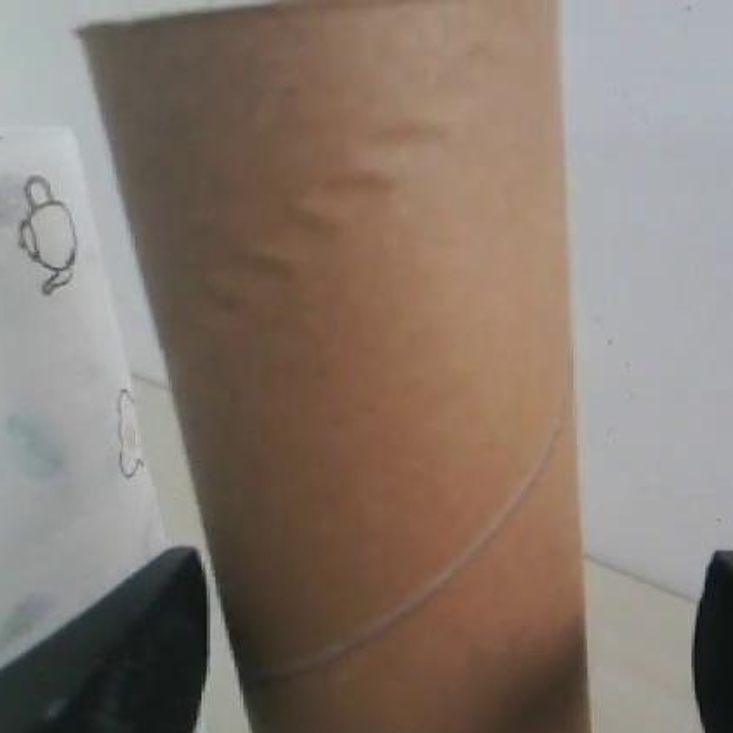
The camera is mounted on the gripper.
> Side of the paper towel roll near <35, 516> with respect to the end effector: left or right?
The answer is left.
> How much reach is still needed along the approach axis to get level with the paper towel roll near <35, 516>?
The paper towel roll near <35, 516>: 0.087 m.
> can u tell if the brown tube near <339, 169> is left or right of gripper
left
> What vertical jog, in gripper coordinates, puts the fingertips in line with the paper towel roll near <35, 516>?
Go 0.033 m down.
